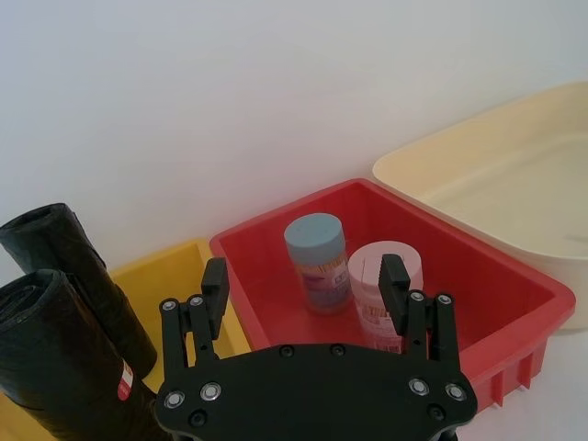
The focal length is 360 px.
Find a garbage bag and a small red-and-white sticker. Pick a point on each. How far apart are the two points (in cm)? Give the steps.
Garbage bag: at (78, 362), depth ≈ 16.8 cm
Small red-and-white sticker: at (124, 377), depth ≈ 19.6 cm
Difference in the image plane ≈ 2.1 cm
Depth difference = 19.6 − 16.8 = 2.8 cm
Straight-line distance = √(difference in the image plane² + depth difference²) = √(2.1² + 2.8²) = 3.5 cm
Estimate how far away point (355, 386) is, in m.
0.10
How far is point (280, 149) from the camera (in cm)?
38.6
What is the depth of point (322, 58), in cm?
36.6
